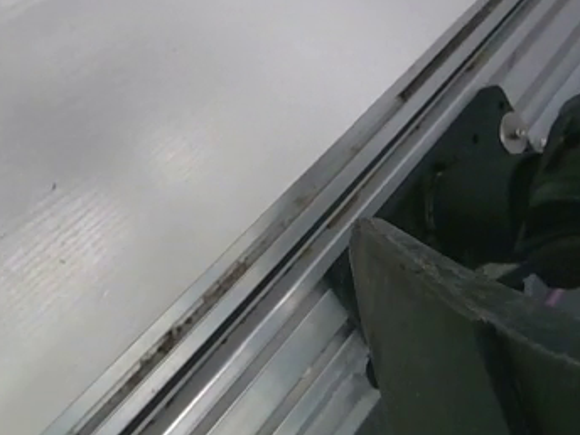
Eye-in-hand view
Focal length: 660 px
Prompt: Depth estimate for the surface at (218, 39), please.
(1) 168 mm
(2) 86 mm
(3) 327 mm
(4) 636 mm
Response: (3) 327 mm

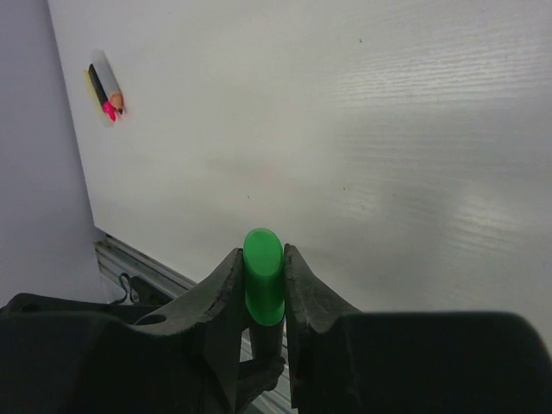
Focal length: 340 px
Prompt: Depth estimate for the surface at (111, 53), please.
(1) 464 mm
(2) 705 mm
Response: (1) 464 mm

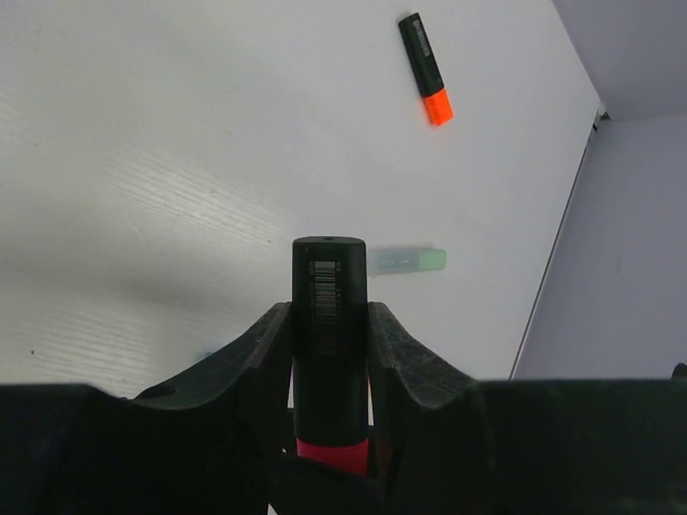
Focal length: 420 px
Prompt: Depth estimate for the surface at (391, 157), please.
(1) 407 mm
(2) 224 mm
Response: (1) 407 mm

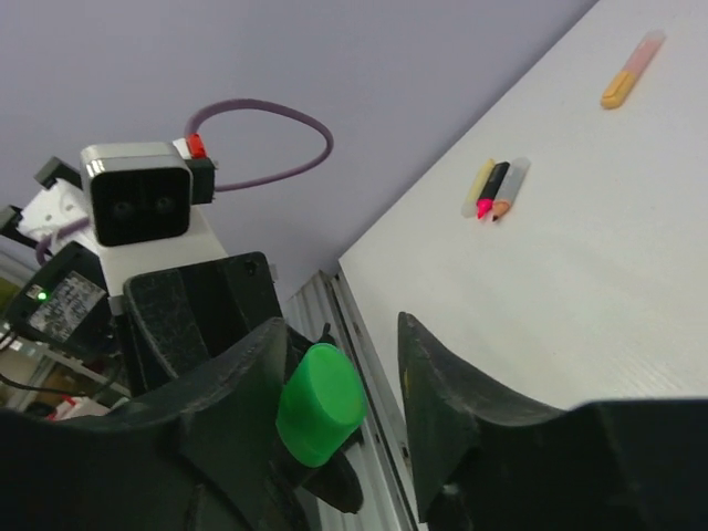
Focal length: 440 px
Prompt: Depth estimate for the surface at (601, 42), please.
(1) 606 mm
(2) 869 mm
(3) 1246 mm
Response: (1) 606 mm

